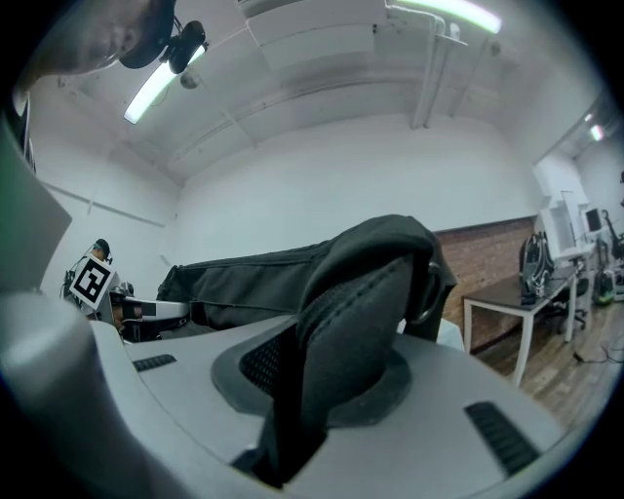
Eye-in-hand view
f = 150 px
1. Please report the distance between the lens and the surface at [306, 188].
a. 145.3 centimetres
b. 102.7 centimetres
a.
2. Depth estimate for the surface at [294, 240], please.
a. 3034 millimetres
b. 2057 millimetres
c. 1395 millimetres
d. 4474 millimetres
c.
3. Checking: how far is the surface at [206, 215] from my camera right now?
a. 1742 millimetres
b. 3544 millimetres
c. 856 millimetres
a.
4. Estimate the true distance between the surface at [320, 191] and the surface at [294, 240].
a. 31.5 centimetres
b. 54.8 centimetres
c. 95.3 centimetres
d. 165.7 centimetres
b.
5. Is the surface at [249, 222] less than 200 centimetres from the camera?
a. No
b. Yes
b.
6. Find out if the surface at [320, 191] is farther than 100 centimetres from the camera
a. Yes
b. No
a.
